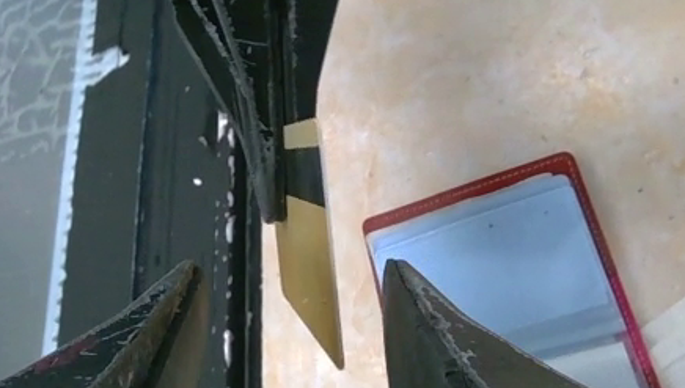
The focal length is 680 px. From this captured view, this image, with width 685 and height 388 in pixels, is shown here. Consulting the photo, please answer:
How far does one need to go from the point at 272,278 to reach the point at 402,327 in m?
0.24

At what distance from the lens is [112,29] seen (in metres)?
0.45

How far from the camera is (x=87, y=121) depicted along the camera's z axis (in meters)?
0.44

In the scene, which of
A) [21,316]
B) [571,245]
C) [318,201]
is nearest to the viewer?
[318,201]

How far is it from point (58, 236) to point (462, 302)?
0.26 metres

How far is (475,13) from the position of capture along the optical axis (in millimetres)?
356

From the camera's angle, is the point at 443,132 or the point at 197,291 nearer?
the point at 197,291

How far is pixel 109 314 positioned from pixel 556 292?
0.795 feet

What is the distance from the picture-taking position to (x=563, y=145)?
0.32m

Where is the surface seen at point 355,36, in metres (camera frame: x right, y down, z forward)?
(0.007, -0.088, 0.381)

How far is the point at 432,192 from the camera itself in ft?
1.10

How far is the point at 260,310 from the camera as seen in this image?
1.156ft

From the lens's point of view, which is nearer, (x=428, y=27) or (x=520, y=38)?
(x=520, y=38)

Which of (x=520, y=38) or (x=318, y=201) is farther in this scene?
(x=520, y=38)

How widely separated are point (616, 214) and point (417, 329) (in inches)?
8.61

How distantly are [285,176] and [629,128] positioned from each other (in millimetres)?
189

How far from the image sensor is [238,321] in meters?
0.35

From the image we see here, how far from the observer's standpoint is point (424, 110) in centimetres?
35.0

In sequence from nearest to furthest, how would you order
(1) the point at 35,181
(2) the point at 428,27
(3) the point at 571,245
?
(3) the point at 571,245 → (2) the point at 428,27 → (1) the point at 35,181

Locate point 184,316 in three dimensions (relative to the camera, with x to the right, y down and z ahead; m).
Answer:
(-0.027, 0.021, 0.117)

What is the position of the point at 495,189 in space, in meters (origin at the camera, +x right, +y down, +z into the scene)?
(0.070, -0.002, 0.314)

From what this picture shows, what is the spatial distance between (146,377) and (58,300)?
0.34m

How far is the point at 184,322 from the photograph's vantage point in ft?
0.39
